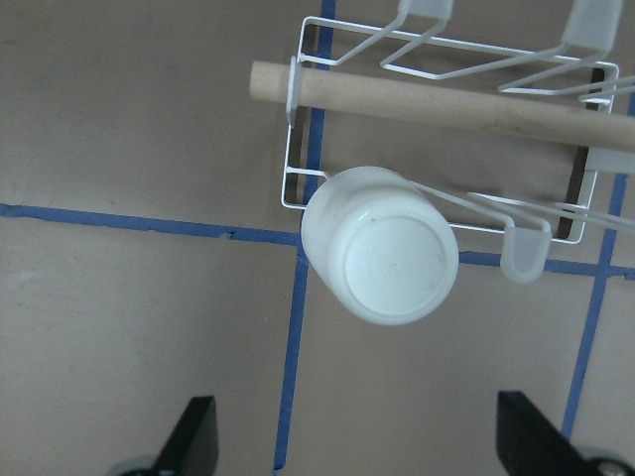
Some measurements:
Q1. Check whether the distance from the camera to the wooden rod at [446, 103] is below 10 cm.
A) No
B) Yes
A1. A) No

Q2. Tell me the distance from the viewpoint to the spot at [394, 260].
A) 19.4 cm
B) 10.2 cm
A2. A) 19.4 cm

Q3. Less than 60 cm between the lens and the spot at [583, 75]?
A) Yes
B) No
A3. A) Yes

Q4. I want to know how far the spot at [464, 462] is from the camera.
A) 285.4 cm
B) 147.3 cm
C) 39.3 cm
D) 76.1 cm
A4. C) 39.3 cm

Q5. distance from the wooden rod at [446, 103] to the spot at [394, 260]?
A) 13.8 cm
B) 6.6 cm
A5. B) 6.6 cm

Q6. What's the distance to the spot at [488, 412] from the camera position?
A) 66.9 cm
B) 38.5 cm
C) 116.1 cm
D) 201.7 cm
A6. B) 38.5 cm

